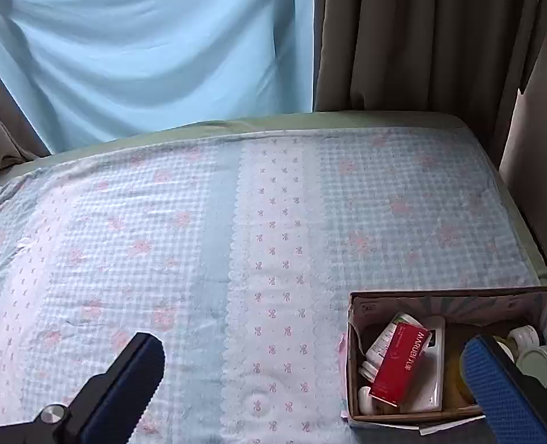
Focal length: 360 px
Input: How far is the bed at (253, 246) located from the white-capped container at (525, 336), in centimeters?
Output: 47.9 cm
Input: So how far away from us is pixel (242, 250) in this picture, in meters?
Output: 0.632 m
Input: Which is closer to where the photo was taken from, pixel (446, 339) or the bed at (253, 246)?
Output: pixel (446, 339)
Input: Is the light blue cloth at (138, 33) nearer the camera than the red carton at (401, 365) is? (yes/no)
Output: no
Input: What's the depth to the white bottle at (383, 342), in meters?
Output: 0.441 m
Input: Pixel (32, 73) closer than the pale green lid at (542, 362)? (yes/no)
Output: no
